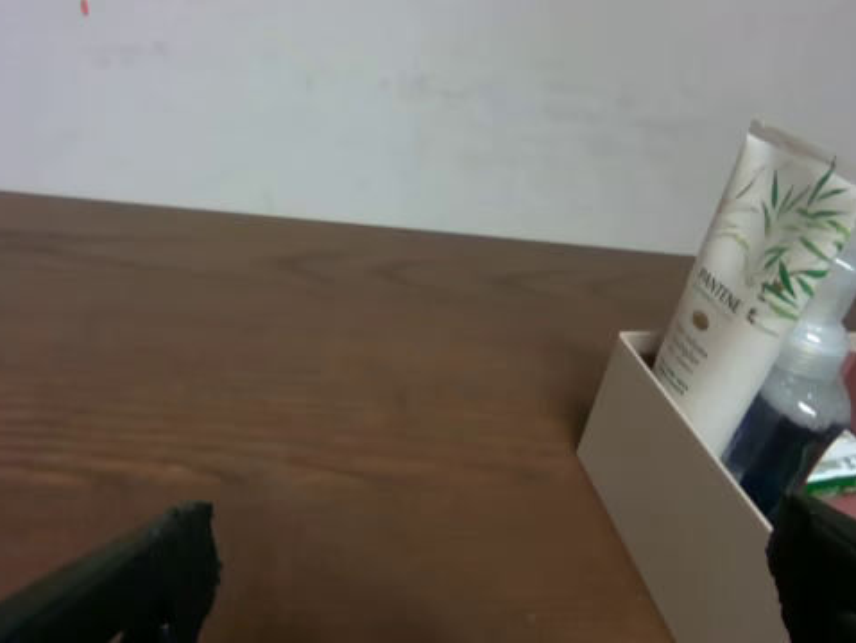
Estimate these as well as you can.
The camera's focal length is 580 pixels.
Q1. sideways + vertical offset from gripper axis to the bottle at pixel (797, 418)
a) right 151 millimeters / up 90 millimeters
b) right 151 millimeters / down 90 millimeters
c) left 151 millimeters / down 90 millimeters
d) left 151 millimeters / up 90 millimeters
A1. b

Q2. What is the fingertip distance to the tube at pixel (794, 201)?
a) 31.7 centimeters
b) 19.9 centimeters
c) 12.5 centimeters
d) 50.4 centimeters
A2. b

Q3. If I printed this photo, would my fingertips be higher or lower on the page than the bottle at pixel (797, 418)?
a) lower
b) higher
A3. a

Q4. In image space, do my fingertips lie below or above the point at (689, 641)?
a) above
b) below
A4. a

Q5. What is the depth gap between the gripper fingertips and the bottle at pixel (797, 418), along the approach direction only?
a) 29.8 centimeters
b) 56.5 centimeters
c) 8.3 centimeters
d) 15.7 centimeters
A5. d

